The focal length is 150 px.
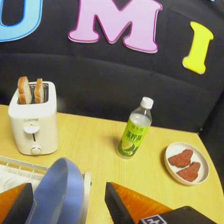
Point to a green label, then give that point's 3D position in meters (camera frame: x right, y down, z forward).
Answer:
(136, 130), at (0.063, 0.052, 0.382)

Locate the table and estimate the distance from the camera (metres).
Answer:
(91,137), 0.495 metres

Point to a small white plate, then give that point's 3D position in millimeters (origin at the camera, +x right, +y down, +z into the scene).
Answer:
(187, 164), at (276, 192, 453)

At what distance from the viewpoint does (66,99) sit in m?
0.603

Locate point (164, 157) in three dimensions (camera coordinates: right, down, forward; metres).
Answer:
(0.180, 0.162, 0.456)

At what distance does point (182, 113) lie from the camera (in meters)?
0.754

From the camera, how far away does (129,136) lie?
0.398 m

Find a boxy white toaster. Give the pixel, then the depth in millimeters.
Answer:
(33, 120), 296 millimeters

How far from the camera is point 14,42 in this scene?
0.424 metres

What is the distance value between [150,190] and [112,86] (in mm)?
446

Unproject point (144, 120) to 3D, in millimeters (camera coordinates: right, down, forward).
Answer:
(83, 21, 375)

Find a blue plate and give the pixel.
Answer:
[55, 210]

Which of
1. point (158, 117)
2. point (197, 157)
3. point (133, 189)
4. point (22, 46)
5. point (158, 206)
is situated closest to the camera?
point (158, 206)

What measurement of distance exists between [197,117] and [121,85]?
0.529 metres

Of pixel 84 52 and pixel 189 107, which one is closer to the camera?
pixel 84 52

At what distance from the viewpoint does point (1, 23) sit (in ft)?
1.175

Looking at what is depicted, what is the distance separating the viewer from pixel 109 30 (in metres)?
0.470

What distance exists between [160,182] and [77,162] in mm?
255

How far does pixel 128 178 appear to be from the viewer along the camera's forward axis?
38.0cm

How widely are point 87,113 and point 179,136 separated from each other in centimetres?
43.0

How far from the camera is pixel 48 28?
424mm

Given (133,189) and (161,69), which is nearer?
(133,189)
